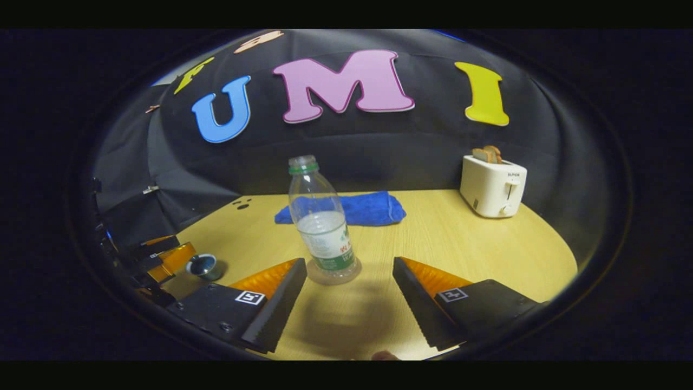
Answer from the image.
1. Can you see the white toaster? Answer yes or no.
Yes
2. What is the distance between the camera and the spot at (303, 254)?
30.9 cm
